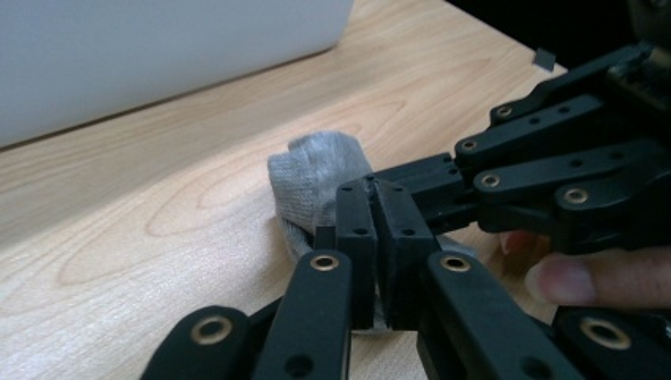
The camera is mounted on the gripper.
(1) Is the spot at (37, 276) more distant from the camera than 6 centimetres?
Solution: Yes
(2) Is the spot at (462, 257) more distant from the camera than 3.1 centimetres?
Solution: Yes
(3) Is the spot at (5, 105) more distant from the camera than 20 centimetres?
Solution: No
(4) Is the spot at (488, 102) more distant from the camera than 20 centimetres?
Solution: Yes
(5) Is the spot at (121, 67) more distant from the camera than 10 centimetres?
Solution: Yes
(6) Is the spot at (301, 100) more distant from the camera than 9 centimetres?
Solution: Yes
